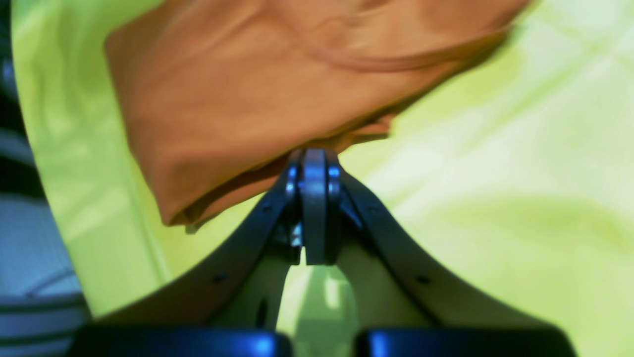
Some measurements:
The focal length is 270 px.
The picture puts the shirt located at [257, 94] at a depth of 0.197 metres.
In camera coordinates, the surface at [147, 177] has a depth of 0.178 metres.
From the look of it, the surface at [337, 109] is 0.185 metres from the camera.
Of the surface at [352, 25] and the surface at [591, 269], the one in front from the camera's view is the surface at [591, 269].
